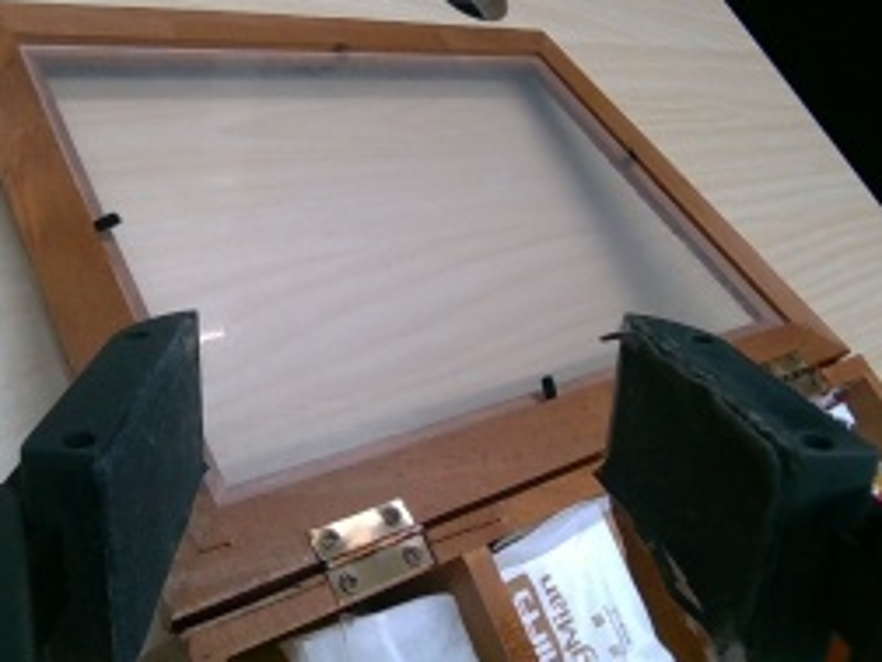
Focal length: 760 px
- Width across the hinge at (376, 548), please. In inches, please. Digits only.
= 0.6
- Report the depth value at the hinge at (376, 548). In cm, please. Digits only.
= 15.4
